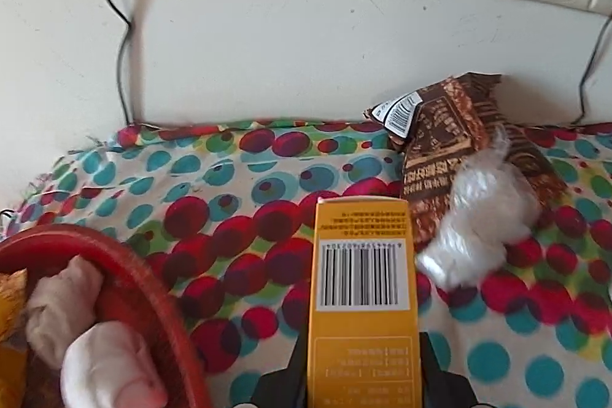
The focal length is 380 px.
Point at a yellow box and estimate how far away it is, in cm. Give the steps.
Position in the image: (363, 338)
Opposite edges: (308, 346), (418, 346)
Size in pixels = 418 - 308 = 110 px
Actual size ≈ 2.9 cm
Distance from the camera = focal length · actual size / size in pixels = 380 · 2.9 / 110 = 10.0 cm
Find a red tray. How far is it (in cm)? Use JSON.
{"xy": [135, 297], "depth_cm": 20.9}
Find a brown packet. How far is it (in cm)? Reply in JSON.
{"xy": [449, 120], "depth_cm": 21.4}
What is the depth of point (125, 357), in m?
0.157
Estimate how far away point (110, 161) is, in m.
0.277
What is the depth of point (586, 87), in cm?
26.2
